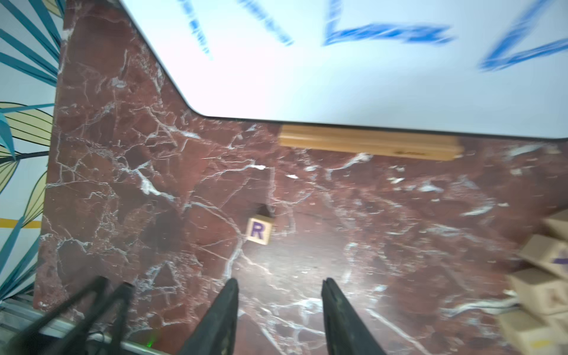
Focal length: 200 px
<question>Work out how far point x=338, y=343 is from the camera's viewpoint. [cm]</question>
<answer>Approximately 7.4 cm.</answer>
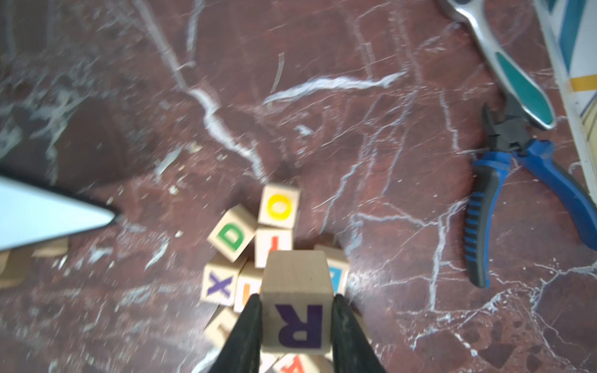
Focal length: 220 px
<question>Work out how far point x=174, y=235 is from the camera's viewpoint. [cm]</question>
<answer>Approximately 21.7 cm.</answer>
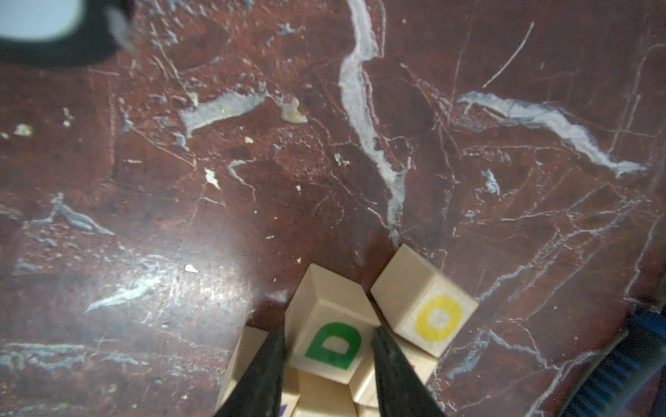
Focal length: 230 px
<question>Work out how far point x=565, y=34 is from the camera's viewpoint. [cm]</question>
<answer>Approximately 11.2 cm.</answer>
